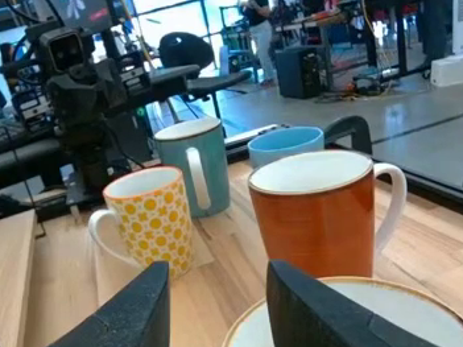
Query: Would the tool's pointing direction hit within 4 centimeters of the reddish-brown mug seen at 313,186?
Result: No
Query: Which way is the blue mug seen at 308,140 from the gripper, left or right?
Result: Looks like right.
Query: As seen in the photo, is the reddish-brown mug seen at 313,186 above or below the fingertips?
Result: In the photo, the reddish-brown mug seen at 313,186 is above the fingertips.
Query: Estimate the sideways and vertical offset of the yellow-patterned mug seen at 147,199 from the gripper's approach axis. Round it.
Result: The gripper should go 5 centimeters to the left and 9 centimeters down.
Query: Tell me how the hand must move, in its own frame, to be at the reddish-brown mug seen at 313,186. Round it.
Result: The TCP reaches the reddish-brown mug seen at 313,186 after a tool-frame translation of 8 centimeters to the right, 4 centimeters down and 20 centimeters forward.
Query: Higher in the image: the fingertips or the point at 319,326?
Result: In the image, the fingertips appear higher than the point at 319,326.
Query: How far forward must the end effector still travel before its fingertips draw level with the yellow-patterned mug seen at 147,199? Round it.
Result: 30 centimeters along the approach axis.
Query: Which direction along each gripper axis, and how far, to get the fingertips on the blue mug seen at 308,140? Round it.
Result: The hand-frame displacement from the fingertips to the blue mug seen at 308,140 is 13 centimeters to the right, 5 centimeters down and 40 centimeters forward.
